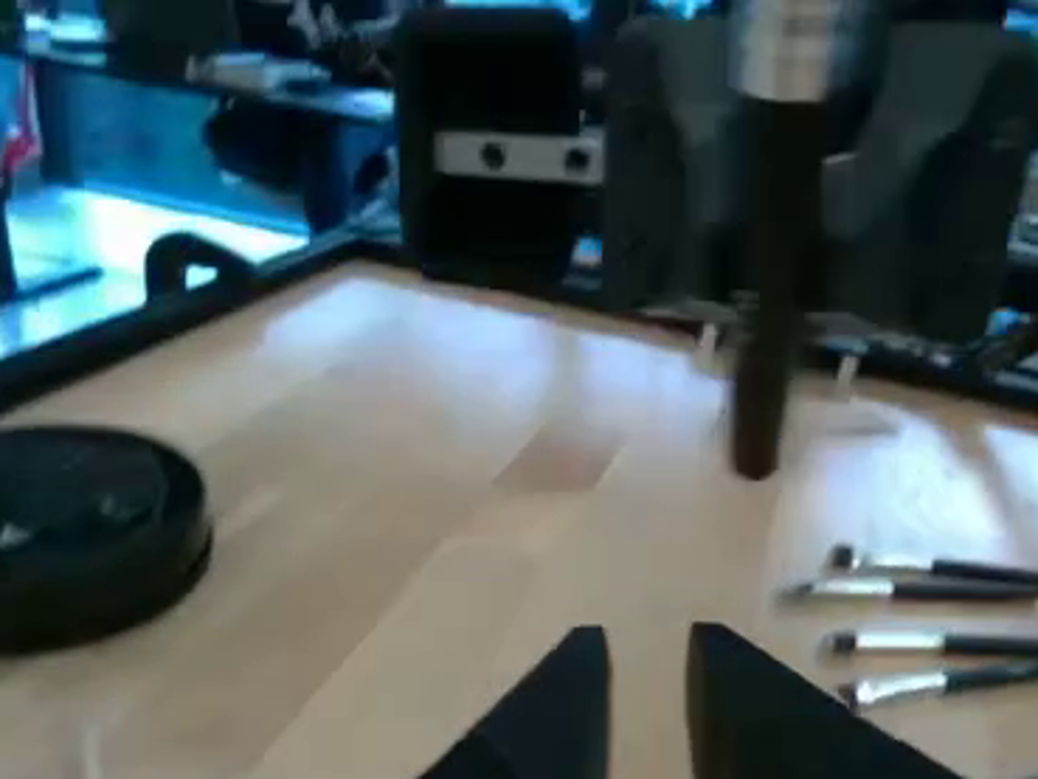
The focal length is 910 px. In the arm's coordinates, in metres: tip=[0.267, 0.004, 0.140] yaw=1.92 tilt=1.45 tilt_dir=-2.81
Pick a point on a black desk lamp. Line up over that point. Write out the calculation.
Black desk lamp: at (23, 535)
Spot straight below the gripper: below the picture
Offset right in the picture ≈ -0.186 m
Offset up in the picture ≈ 0.191 m
Picture right, in the arm's axes = (cos(yaw), sin(yaw)) = (cos(1.92), sin(1.92)) = (-0.342, 0.940)
Picture up, in the arm's axes = (-sin(yaw), cos(yaw)) = (-0.940, -0.342)
Move = offset right × picture right + offset up × picture up = -0.186 × (-0.342, 0.940) + 0.191 × (-0.940, -0.342) = (-0.116, -0.240) m
Goal = tip + move = (0.267, 0.004) + (-0.116, -0.240) = (0.151, -0.236) m
Length of the move = √((-0.116)² + (-0.240)²) = 0.267 m
Lined up before the move (within 0.02 m)? 0.267 ≥ 0.02, so no
